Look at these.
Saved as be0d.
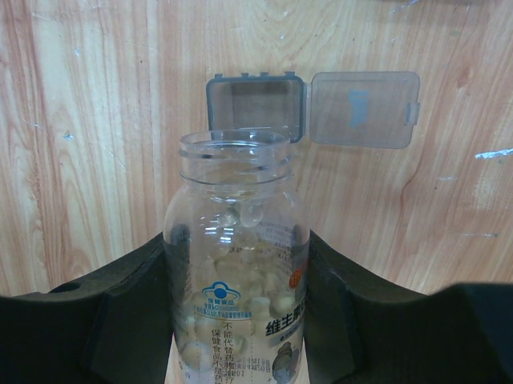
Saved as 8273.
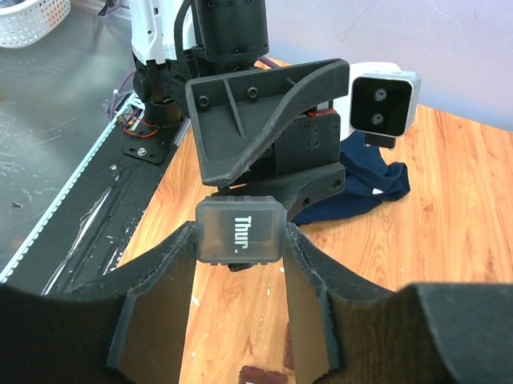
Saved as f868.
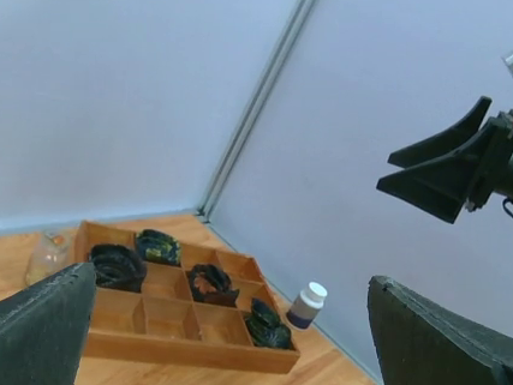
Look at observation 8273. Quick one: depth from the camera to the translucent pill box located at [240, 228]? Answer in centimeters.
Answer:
13.4
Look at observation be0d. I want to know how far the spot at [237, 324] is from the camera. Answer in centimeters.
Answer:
9.3
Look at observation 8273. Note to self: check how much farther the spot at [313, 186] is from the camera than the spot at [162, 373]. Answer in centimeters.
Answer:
12.9
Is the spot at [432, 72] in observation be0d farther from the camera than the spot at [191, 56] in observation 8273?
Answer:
No.
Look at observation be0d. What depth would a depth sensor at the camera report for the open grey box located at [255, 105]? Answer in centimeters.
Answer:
14.3
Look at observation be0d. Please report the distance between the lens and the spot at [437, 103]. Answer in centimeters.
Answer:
14.9
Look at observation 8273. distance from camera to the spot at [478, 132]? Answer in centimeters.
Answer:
70.4
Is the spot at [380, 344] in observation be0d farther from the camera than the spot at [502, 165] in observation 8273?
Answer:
No.
